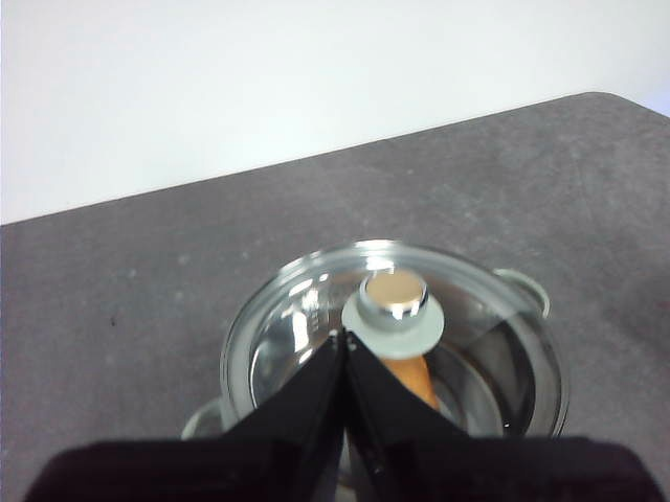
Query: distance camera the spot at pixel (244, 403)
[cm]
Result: 32 cm.
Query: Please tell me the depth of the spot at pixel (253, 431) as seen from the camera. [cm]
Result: 8 cm.
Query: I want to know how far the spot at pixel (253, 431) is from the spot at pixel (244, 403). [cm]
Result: 25 cm.
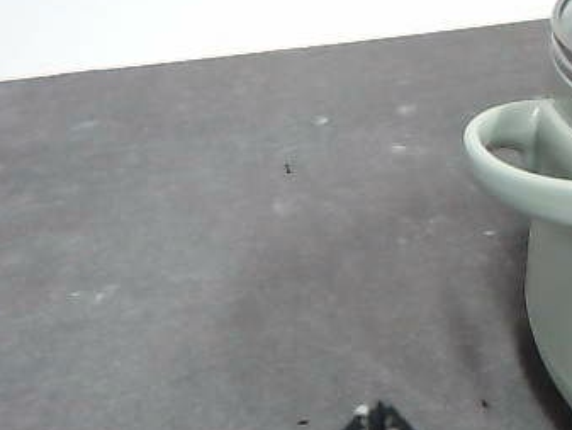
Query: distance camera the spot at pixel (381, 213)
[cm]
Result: 45 cm.
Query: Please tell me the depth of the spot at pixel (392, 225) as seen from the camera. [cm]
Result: 44 cm.
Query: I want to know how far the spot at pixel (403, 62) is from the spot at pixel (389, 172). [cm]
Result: 22 cm.
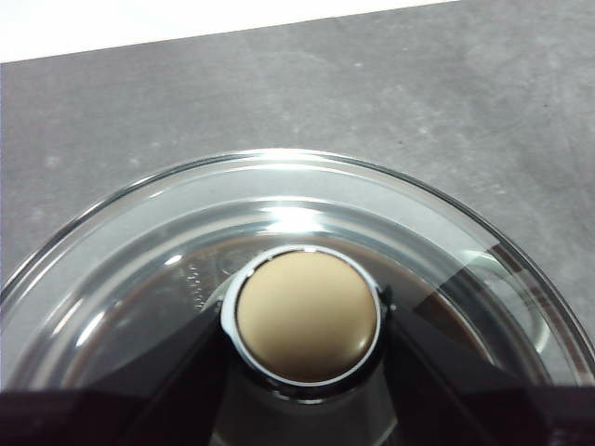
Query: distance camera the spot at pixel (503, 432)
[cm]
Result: 6 cm.
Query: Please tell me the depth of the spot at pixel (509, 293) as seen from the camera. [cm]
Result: 17 cm.
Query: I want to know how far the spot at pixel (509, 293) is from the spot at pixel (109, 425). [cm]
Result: 15 cm.
